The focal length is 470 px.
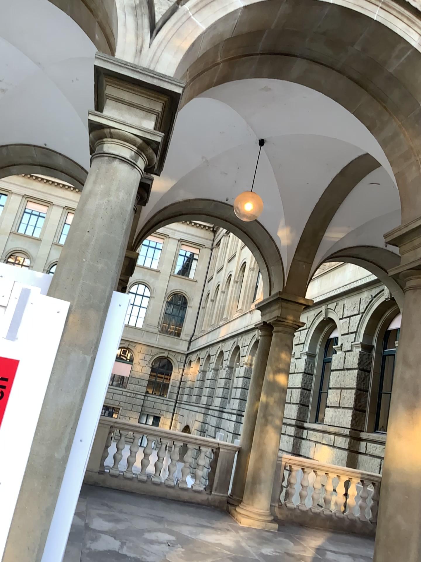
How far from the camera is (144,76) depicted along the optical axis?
3.14m

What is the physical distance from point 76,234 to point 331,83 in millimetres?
3171

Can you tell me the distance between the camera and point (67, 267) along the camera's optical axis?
2.92 metres

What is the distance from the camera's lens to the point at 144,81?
3.14 meters

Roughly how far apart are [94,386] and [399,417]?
253 centimetres

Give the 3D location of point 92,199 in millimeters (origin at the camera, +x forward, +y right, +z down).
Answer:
(3043, -767, -490)

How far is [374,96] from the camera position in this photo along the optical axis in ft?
14.9

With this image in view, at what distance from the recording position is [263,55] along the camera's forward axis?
4.44 meters

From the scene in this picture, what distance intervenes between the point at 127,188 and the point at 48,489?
189cm

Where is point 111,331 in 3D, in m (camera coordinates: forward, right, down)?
(3.21, -0.67, 0.39)

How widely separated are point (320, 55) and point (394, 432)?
349 centimetres

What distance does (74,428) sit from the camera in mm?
2953

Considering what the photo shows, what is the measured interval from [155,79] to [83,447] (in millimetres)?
2537

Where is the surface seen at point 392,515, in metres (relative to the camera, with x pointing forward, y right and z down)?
(3.85, 1.51, 1.99)

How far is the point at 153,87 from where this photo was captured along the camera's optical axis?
3.18 m

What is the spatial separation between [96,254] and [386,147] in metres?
3.35

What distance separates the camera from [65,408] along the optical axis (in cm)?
279

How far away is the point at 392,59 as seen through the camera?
4.11 m
